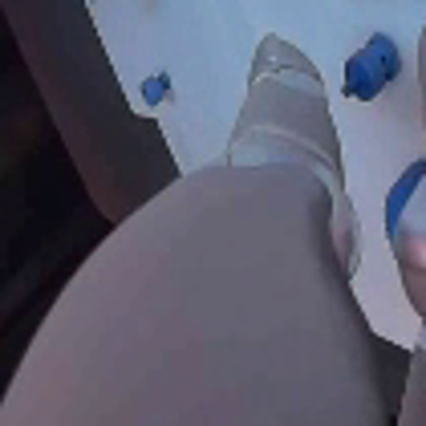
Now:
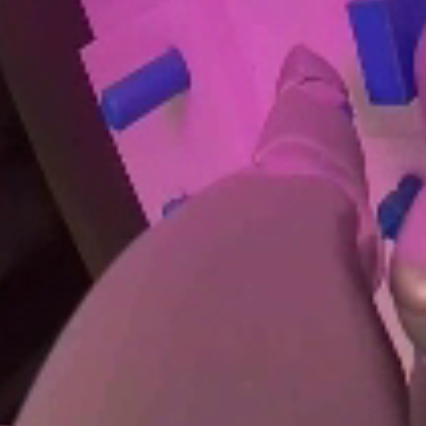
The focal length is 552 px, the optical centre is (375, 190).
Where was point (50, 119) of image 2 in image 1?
[33, 9]
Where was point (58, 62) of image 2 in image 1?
out of view
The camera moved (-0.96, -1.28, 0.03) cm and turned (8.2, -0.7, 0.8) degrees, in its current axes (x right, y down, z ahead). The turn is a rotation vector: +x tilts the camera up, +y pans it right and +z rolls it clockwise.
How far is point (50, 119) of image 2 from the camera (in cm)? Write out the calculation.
In image 1: (33, 9)
Lens distortion: too large to triangulate
Estimated depth ≈ 45.8 cm
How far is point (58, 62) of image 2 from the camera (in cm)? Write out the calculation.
In image 1: out of view, so can't triangulate
Estimated depth ≈ 38.3 cm
